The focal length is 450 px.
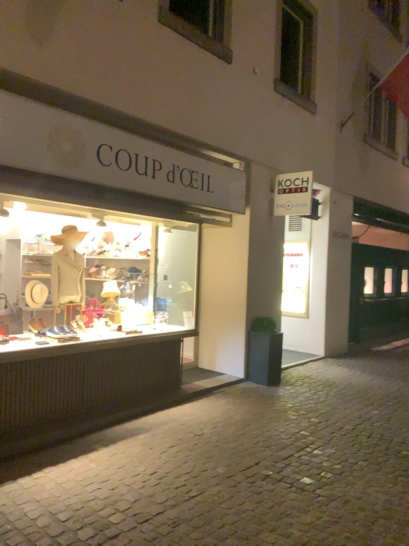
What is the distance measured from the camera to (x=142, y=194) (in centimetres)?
489

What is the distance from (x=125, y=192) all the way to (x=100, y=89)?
1013 mm

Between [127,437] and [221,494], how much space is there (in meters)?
1.24

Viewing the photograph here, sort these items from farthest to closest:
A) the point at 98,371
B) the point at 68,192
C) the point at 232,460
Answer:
the point at 98,371
the point at 68,192
the point at 232,460

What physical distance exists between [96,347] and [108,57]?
9.42 feet

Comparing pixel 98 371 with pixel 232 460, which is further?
pixel 98 371

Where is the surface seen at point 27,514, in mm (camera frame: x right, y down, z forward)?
(-1132, 1586, 2910)

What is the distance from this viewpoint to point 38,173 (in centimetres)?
395

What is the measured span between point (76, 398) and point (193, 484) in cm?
179

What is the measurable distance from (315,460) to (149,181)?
318 cm

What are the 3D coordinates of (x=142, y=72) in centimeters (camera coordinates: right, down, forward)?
(-63, -201, 467)

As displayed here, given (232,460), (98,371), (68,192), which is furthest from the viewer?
(98,371)

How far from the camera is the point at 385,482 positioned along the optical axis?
11.2ft

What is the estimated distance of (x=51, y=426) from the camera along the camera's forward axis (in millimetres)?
4195

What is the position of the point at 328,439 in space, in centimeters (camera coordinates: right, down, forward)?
(118, 163, 429)

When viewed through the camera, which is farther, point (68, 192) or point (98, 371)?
point (98, 371)

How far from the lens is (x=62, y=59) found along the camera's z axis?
4012 mm

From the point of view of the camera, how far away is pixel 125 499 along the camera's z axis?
3131mm

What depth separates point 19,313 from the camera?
15.8 ft

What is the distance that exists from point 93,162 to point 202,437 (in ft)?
9.22

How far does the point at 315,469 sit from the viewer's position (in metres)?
3.65

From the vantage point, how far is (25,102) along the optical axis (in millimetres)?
3809
